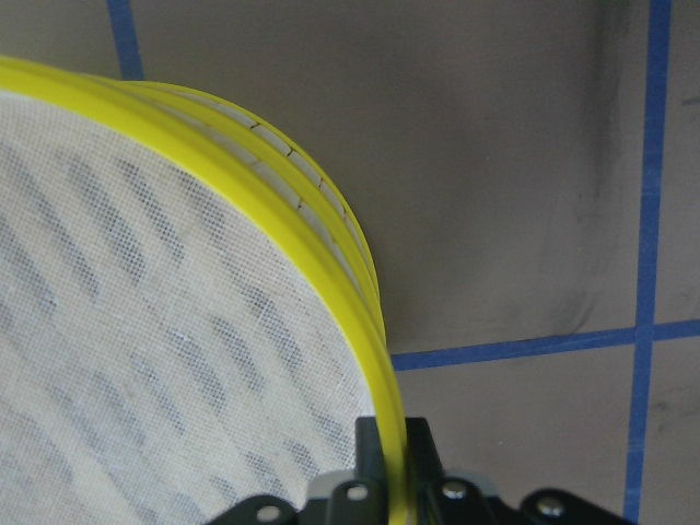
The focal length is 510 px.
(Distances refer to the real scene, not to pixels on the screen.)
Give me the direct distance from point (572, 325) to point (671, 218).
7 centimetres.
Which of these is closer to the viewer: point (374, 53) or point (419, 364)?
Point (374, 53).
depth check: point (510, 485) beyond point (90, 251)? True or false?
True.
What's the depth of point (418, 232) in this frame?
25 centimetres.
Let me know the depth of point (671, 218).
25 centimetres.
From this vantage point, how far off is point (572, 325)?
27 centimetres.
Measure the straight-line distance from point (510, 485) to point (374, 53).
25 centimetres.
